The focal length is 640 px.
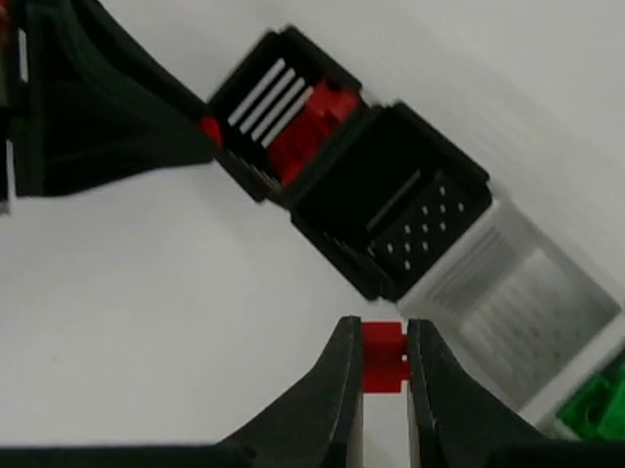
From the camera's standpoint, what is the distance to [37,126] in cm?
24.2

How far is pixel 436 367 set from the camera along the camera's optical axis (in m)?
0.107

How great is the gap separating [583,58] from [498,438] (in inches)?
14.93

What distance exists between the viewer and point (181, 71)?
0.547 m

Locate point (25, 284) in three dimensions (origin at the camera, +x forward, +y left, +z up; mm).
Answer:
(568, 239, -43)

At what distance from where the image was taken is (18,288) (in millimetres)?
571

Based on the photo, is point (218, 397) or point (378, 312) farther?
point (218, 397)

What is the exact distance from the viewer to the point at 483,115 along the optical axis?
416 millimetres

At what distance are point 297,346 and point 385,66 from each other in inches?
8.21

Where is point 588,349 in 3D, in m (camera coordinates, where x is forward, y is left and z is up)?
(0.258, -0.118, -0.049)

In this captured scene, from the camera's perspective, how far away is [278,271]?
0.459 metres

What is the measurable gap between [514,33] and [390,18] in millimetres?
95

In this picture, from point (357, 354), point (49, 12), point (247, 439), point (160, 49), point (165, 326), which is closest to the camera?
point (247, 439)

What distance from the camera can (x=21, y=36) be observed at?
0.218 metres

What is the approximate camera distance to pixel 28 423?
1.737ft

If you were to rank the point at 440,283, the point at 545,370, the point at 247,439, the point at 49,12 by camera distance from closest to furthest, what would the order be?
1. the point at 247,439
2. the point at 49,12
3. the point at 440,283
4. the point at 545,370

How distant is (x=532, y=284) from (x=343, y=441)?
32.1cm

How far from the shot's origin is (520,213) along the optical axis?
29.0 centimetres

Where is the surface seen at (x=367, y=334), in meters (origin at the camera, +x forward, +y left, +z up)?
(0.140, -0.012, -0.022)

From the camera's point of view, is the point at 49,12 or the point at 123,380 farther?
the point at 123,380

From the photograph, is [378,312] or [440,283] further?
[378,312]

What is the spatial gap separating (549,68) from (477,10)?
72 millimetres

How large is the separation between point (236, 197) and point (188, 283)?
0.074 metres
